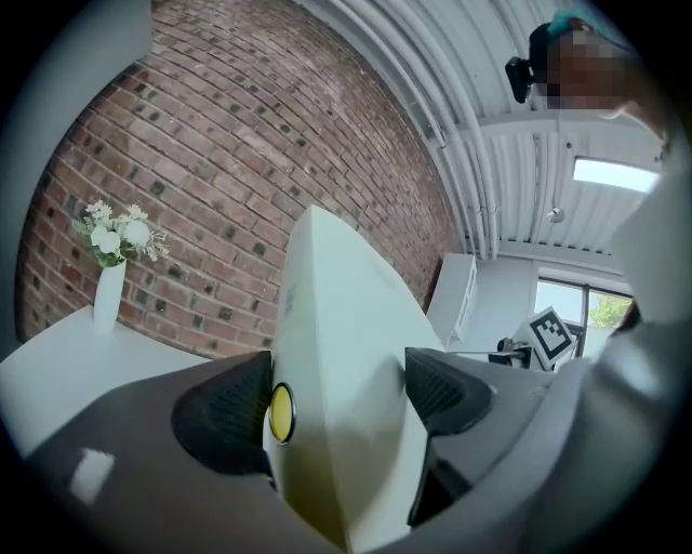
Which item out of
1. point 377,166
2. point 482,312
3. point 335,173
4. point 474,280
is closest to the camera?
point 335,173

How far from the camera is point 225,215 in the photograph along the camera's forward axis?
409mm

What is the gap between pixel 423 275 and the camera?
1.252 metres

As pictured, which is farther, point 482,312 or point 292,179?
point 482,312

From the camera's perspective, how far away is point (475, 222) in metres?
1.545

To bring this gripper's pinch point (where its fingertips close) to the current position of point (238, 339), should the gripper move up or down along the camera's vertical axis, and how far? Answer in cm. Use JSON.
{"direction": "down", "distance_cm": 16.6}

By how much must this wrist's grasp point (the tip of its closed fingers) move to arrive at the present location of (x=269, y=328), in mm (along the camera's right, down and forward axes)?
(-276, 141, 436)

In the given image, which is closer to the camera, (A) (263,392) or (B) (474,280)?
(A) (263,392)

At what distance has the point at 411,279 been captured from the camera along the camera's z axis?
3.704ft

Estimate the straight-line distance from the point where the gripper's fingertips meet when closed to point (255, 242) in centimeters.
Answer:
49.5

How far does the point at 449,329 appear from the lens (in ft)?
3.597

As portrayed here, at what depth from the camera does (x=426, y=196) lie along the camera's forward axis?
1.140 m

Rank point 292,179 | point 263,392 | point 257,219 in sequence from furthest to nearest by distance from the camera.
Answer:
1. point 292,179
2. point 257,219
3. point 263,392

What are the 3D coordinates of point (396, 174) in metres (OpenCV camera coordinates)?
(0.313, -0.601, 0.866)

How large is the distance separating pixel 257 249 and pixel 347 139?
0.632 m

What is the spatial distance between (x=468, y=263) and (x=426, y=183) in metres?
0.756

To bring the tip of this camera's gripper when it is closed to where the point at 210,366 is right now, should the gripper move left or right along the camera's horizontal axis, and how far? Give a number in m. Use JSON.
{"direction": "left", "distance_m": 0.064}

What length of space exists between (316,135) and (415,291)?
45.97 inches

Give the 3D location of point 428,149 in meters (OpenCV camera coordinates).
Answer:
(0.735, -1.087, 1.121)

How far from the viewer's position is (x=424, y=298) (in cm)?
133.2

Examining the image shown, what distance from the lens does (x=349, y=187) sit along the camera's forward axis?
0.674 metres

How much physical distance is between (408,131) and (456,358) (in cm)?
143.3

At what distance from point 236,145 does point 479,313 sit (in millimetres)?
2775

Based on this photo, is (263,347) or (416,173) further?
(416,173)

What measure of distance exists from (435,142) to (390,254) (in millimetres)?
1097

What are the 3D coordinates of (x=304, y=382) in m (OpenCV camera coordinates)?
(-0.017, 0.046, 0.061)

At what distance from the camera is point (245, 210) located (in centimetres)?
44.4
